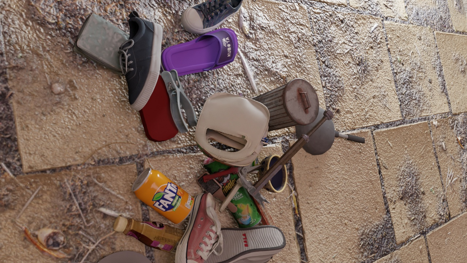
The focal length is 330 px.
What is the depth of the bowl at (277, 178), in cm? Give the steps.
Edges: (273, 154), (273, 192)
True span across the view ≈ 11.4 cm
Apparent span = 192 − 154 = 38 px
Distance = focal length × true span / apparent span = 330 × 11.4 / 38 = 99.0 cm
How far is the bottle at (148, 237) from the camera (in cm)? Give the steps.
Edges: (114, 222), (178, 241)
True span across the view ≈ 15.8 cm
Apparent span = √((178 − 114)² + (241 − 222)²) = 67 px
Distance = focal length × true span / apparent span = 330 × 15.8 / 67 = 77.8 cm
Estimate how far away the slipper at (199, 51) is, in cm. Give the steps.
Edges: (163, 68), (237, 40)
True span across the view ≈ 22.2 cm
Apparent span = √((237 − 163)² + (68 − 40)²) = 79 px
Distance = focal length × true span / apparent span = 330 × 22.2 / 79 = 92.7 cm
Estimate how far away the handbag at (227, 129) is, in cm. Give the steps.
Edges: (195, 129), (268, 129)
True span across the view ≈ 19.5 cm
Apparent span = 268 − 195 = 73 px
Distance = focal length × true span / apparent span = 330 × 19.5 / 73 = 88.2 cm
